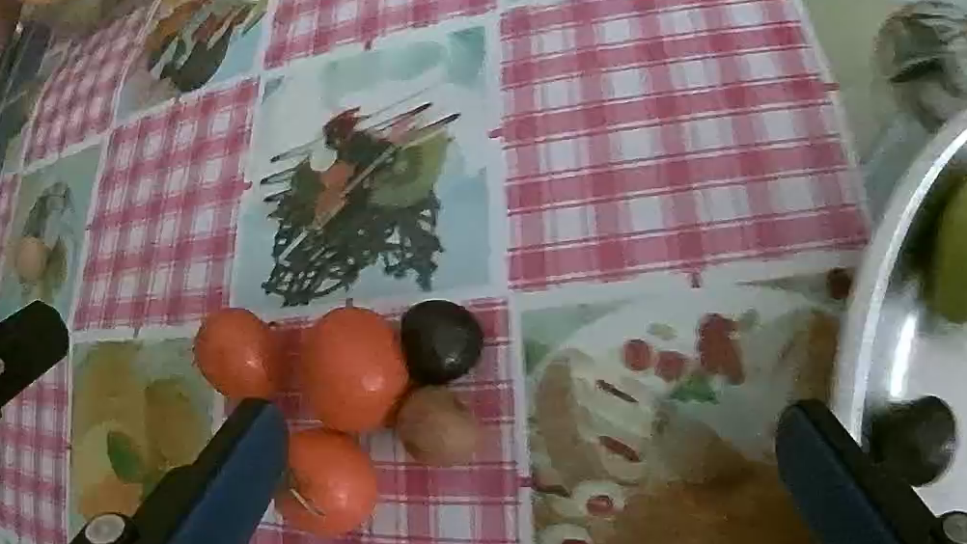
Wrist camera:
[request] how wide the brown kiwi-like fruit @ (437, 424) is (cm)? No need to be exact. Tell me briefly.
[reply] Best guess: 3 centimetres.
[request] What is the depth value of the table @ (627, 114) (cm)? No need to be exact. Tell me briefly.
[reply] Close to 21 centimetres.
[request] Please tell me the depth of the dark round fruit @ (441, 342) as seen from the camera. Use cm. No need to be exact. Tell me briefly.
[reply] It's roughly 18 centimetres from the lens.
